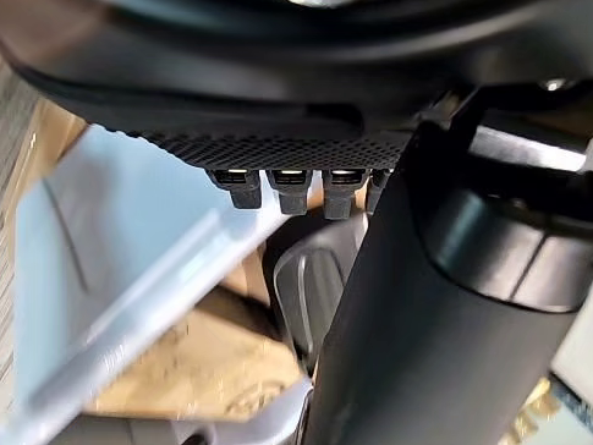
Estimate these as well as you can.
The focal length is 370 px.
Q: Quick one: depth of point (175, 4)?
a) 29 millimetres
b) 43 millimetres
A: b
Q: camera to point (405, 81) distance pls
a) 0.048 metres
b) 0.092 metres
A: a
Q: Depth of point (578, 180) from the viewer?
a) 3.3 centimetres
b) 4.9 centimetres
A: b
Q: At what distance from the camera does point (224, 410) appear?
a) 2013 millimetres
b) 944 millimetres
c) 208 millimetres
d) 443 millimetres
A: d
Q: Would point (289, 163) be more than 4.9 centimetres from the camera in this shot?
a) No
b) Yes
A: b
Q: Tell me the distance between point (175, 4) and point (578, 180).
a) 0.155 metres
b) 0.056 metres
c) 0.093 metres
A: b
